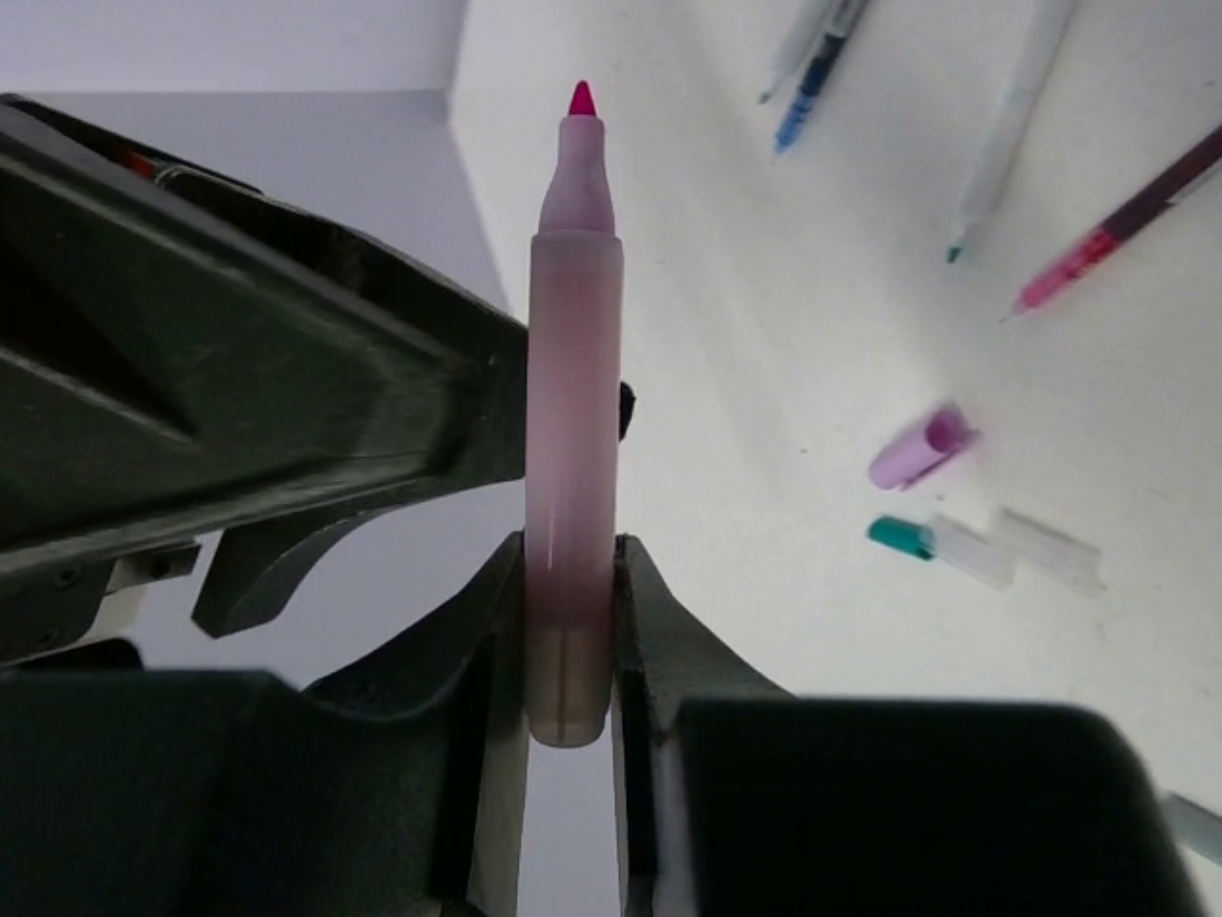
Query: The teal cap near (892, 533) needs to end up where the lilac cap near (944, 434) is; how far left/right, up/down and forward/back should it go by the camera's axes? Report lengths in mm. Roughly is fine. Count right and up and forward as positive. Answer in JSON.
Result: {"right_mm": 5, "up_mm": 43, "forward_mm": -41}
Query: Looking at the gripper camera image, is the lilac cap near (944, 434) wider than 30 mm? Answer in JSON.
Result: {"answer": false}
